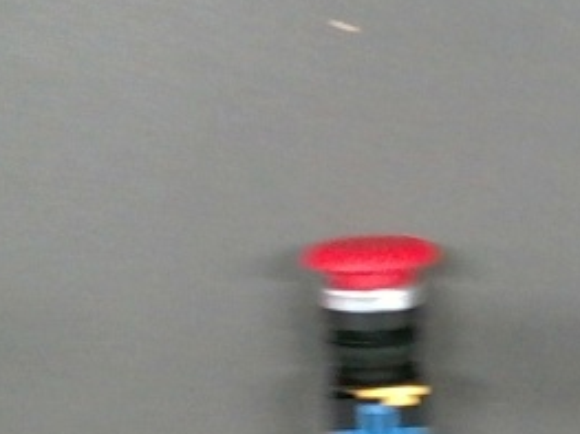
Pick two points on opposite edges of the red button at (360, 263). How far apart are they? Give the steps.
True size ≈ 3.8 cm
Opposite edges: (303, 263), (435, 263)
Apparent size = 435 - 303 = 132 px
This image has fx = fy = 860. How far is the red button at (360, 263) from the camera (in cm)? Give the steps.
Distance = focal length × true size / apparent size = 860 × 3.8 / 132 = 24.8 cm
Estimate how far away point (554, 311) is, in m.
0.28
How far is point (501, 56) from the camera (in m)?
0.26
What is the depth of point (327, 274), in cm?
25.2
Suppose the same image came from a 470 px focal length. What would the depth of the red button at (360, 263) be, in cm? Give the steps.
Distance = focal length × true size / apparent size = 470 × 3.8 / 132 = 13.5 cm
